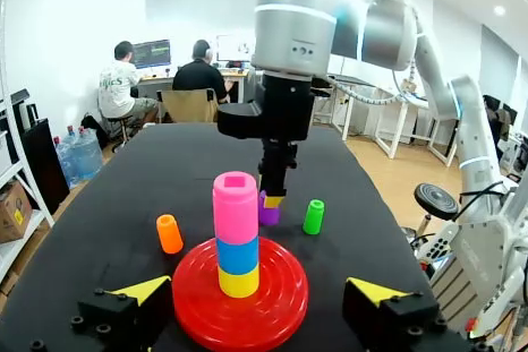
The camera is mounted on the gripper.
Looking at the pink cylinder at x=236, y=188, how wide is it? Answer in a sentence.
I'd say 3.6 centimetres.
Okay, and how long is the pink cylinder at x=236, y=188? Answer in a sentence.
It comes to about 6.3 centimetres.
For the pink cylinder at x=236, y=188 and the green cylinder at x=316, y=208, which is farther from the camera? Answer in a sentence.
The green cylinder, it's more distant.
